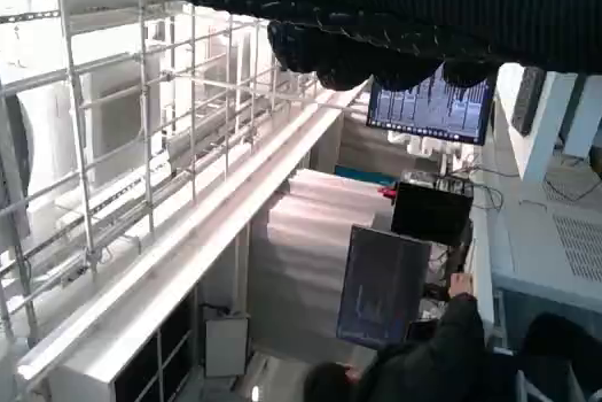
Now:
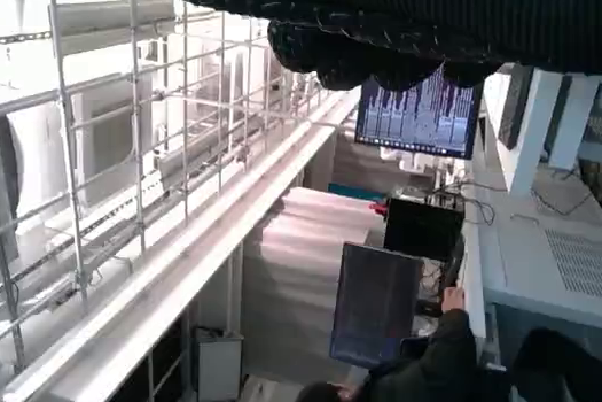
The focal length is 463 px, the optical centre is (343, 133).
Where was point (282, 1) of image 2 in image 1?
on the gripper
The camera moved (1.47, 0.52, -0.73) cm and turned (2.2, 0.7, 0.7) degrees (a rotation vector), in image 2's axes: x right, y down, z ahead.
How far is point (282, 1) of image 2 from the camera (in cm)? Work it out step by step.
Match in image 1: it moves with the camera, so can't triangulate
Estimated depth ~ 7.1 cm
